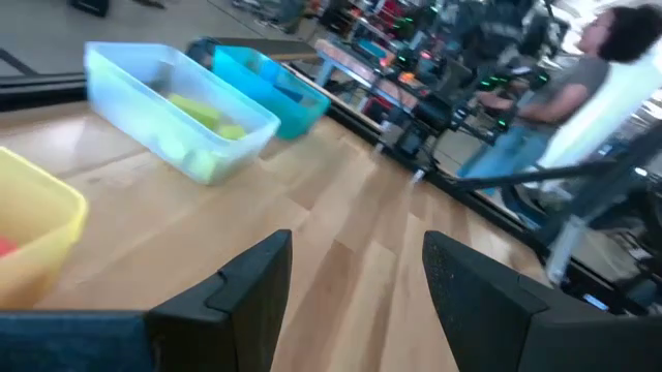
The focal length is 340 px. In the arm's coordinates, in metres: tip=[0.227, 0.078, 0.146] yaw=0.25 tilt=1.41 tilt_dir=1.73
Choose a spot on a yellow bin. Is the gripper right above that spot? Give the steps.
Yellow bin: at (42, 206)
Where the gripper would land: below the image
Gap right in the image ≈ -0.148 m
Gap up in the image ≈ 0.085 m
Image right, in the arm's axes = (cos(yaw), sin(yaw)) = (cos(0.25), sin(0.25)) = (0.969, 0.247)
Image up, in the arm's axes = (-sin(yaw), cos(yaw)) = (-0.247, 0.969)
Move = gap right * image right + gap up * image up = -0.148 * (0.969, 0.247) + 0.085 * (-0.247, 0.969) = (-0.164, 0.046) m
Goal = tip + move = (0.227, 0.078) + (-0.164, 0.046) = (0.063, 0.124) m
Length of the move = sqrt((-0.164)^2 + 0.046^2) = 0.170 m
Lined up (within 0.02 m)? 0.170 >= 0.02, so no
